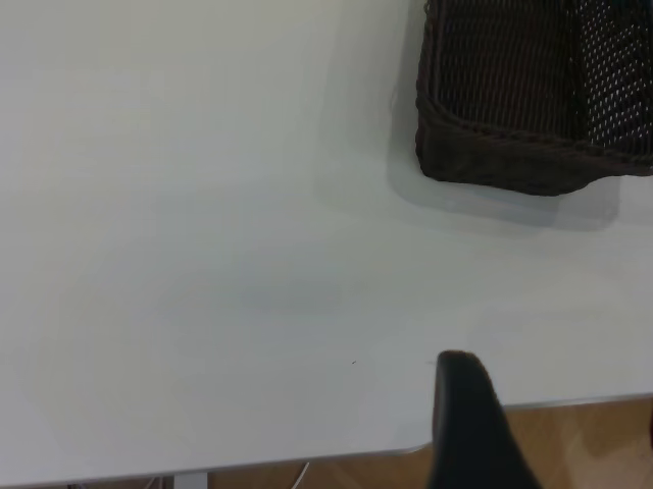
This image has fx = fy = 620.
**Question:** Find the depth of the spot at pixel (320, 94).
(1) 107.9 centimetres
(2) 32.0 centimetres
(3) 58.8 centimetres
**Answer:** 3

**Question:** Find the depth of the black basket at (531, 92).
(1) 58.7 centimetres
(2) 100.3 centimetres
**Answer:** 1

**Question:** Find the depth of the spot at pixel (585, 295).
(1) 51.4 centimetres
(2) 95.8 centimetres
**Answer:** 1

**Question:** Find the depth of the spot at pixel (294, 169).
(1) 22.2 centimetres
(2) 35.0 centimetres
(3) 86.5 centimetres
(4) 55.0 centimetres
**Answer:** 4

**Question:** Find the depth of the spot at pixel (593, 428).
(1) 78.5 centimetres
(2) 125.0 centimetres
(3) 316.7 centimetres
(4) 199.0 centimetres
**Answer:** 2

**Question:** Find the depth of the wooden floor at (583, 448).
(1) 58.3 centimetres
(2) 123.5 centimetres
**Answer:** 2

